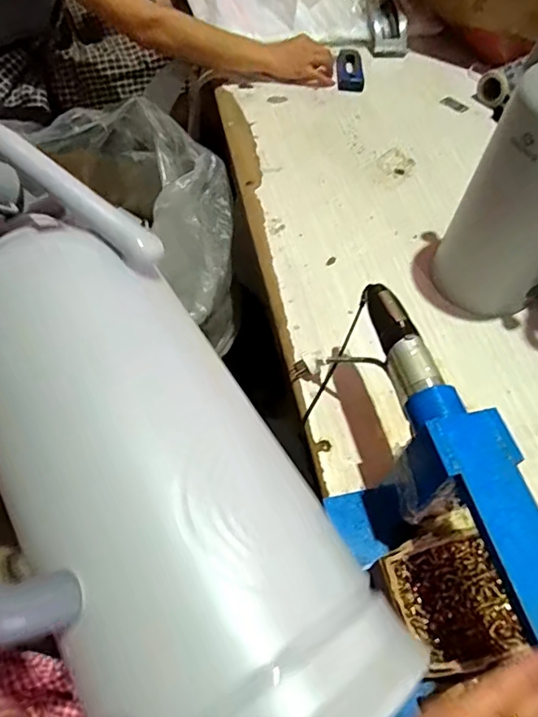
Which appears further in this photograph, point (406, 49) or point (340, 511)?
point (406, 49)

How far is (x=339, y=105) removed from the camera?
1.00 m

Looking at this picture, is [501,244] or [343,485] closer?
[343,485]

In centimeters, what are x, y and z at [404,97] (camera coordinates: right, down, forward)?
(27.6, -53.4, 103.4)

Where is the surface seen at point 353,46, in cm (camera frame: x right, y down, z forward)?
(18.1, -67.1, 109.1)

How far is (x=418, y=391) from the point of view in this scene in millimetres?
479

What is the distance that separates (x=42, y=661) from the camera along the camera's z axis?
47.1 centimetres

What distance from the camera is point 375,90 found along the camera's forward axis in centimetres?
104.4

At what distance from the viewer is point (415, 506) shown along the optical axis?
0.47 meters

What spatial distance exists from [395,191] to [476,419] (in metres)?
0.54

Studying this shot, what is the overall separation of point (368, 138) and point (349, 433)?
0.60 metres

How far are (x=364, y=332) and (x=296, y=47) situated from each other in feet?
2.16

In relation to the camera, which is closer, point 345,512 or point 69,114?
point 345,512

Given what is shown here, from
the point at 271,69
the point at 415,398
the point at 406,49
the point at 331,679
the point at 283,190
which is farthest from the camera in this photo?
the point at 406,49

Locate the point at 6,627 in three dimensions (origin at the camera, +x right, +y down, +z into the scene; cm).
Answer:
(-11.1, 11.4, 21.4)

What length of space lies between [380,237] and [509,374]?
280mm

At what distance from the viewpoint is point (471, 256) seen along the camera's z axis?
0.70 m

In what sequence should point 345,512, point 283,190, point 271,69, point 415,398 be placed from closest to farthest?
point 415,398, point 345,512, point 283,190, point 271,69

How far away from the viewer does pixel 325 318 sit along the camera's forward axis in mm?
708

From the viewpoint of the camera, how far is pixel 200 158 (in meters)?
0.92

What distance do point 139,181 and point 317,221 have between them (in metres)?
0.52

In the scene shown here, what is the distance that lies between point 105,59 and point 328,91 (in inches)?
18.78

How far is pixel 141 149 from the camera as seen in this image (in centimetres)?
109.3
